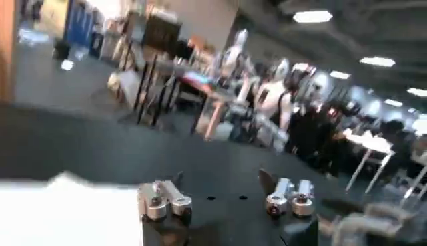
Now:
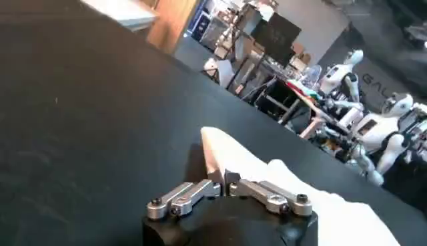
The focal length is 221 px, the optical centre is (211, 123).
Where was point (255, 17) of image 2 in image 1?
[140, 22]
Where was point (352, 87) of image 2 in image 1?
[246, 64]
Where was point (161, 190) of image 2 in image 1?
out of view
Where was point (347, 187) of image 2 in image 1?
[197, 164]
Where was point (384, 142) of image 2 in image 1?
[278, 103]
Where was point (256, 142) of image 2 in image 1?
[62, 157]
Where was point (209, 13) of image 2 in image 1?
[101, 27]
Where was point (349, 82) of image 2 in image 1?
[243, 60]
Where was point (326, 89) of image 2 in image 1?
[227, 71]
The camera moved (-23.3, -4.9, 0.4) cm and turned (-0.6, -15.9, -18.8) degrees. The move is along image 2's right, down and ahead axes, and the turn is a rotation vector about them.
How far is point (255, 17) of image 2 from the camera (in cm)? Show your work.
Same point in image 1: (140, 22)
Lens distortion: small
With the camera's turn undone = (140, 22) rotated by (0.6, 15.9, 18.8) degrees = (238, 15)
Shift in x = 238 - 255 = -17 px
Pixels from centre = 238 - 211 = 27 px
Depth = (focal length * move right - pixels from centre * move ahead) / shift = (221 * (-23.3) - 27 * 0.4) / (-17) = (-5149.3 - 10.8) / (-17) = -5160.1 / (-17) = 303.5 cm
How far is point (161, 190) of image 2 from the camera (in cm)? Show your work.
Same point in image 1: out of view, so can't triangulate
Depth: about 20.3 cm
